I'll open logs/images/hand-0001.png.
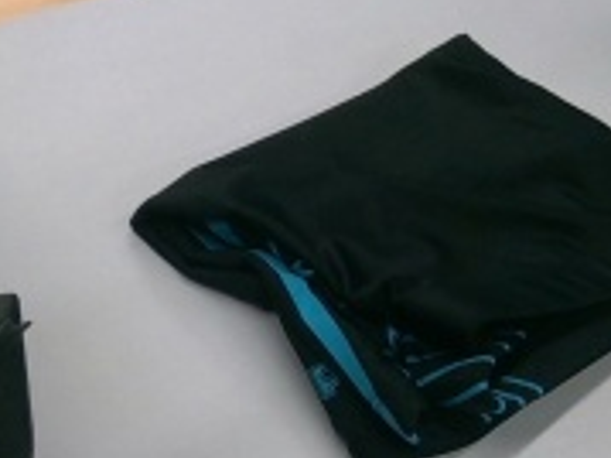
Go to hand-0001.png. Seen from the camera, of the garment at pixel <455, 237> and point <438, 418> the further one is the garment at pixel <455, 237>.
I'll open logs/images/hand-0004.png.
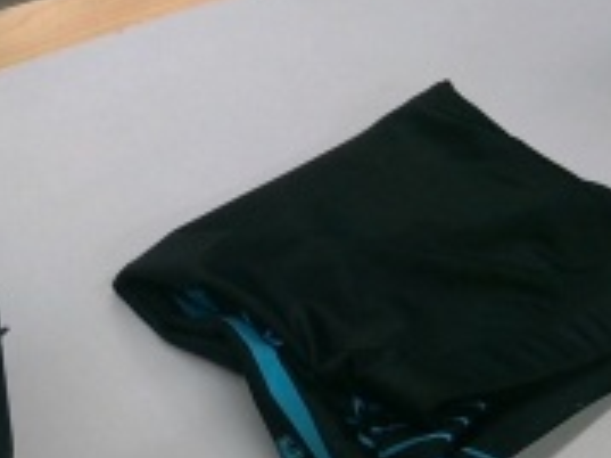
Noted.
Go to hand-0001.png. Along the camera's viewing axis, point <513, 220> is 29 cm out.
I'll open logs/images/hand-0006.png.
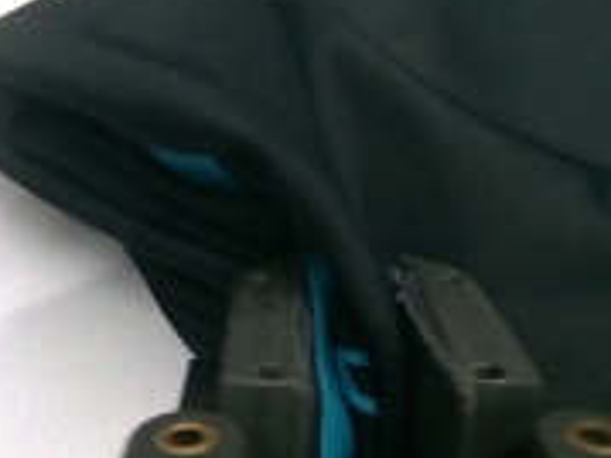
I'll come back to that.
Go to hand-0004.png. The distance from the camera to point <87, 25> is 49 cm.
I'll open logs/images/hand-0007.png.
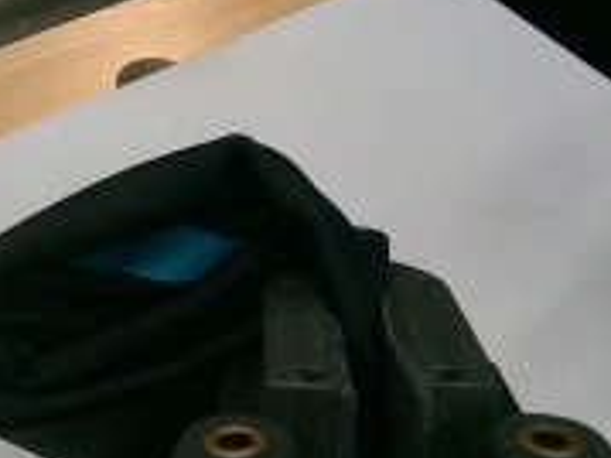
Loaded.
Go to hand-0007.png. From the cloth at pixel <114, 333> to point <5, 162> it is 32 cm.
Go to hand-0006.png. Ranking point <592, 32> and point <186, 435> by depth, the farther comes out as point <592, 32>.
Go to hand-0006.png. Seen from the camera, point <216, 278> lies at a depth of 10 cm.
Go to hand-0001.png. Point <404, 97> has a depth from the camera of 36 cm.
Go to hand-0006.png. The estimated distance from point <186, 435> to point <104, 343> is 4 cm.
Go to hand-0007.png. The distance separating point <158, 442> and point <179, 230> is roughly 4 cm.
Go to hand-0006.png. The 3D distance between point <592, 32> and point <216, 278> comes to 9 cm.
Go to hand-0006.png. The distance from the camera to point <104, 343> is 10 cm.
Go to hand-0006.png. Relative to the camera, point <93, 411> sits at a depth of 10 cm.
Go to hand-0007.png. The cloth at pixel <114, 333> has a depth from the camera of 12 cm.
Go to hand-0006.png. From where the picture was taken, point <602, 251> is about 11 cm away.
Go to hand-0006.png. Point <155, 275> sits 10 cm from the camera.
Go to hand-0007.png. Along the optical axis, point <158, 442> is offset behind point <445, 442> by 6 cm.
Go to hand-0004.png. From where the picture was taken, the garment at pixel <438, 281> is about 30 cm away.
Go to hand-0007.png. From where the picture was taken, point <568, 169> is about 47 cm away.
